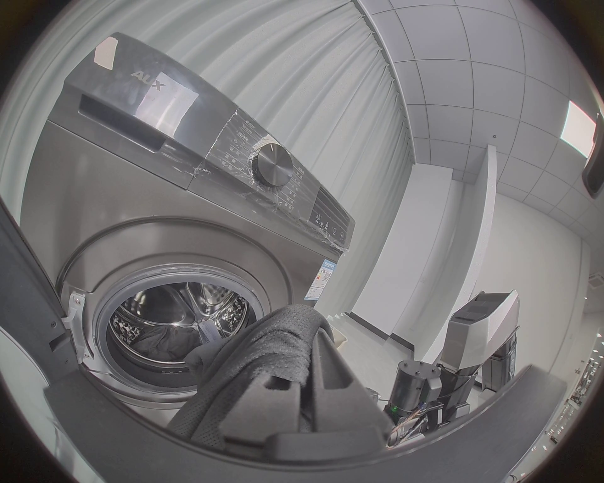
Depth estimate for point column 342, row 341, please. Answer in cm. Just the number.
81.8

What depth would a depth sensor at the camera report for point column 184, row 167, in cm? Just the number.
14.5

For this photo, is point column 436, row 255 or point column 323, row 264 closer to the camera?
point column 323, row 264

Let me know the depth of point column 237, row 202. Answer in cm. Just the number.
20.1

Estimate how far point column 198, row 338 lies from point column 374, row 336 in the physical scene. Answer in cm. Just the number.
227.5

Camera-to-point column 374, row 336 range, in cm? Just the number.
194.8

